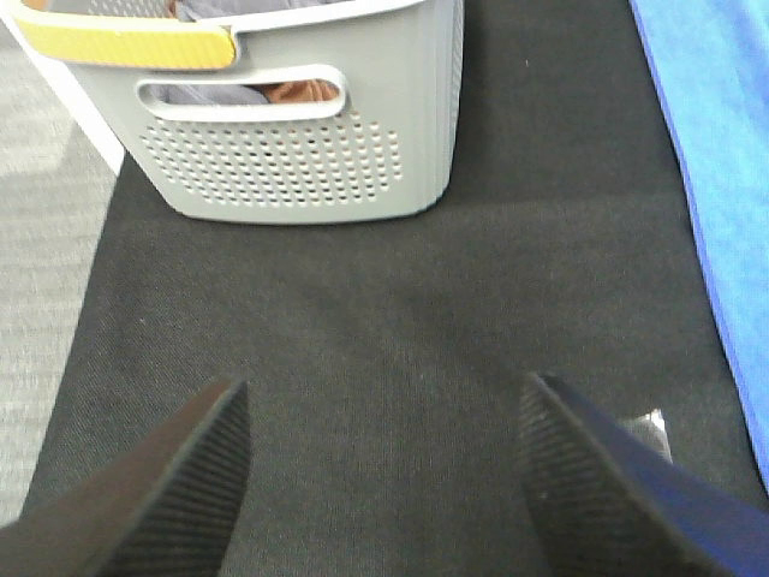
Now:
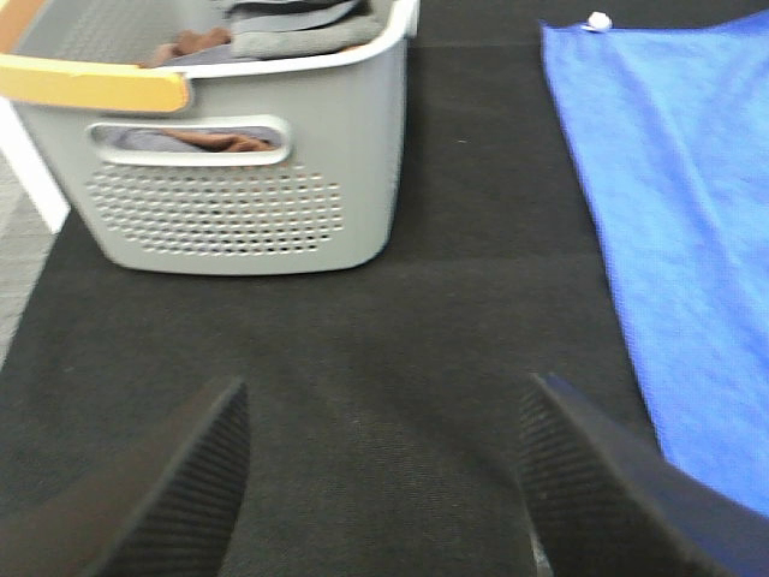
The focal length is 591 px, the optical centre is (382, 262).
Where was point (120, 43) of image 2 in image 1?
out of view
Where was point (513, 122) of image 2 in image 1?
[587, 38]
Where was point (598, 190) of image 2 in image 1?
[683, 117]
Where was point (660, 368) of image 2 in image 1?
[744, 320]
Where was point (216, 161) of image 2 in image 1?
[269, 114]
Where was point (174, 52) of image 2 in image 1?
out of view
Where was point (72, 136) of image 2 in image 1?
[122, 93]
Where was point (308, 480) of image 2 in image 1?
[376, 433]
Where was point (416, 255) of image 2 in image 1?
[479, 198]
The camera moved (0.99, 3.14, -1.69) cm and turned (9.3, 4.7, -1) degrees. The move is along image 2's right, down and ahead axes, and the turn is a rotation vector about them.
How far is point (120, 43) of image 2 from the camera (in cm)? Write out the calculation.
In image 1: out of view, so can't triangulate
Depth ~ 53.3 cm
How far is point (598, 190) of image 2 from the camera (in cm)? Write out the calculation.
In image 1: (683, 117)
Lens distortion: small
Without the rotation = (683, 117) rotated by (-9.3, -4.7, 1) degrees = (619, 224)
Shift in y = 224 - 190 = 34 px
Pixels from centre = 224 - 262 = -38 px
Depth = (focal length * move down - pixels from centre * move ahead) / shift = (591 * 3.14 - (-38) * (-1.69)) / 34 = (1855.74 - 64.22) / 34 = 1791.52 / 34 = 52.7 cm
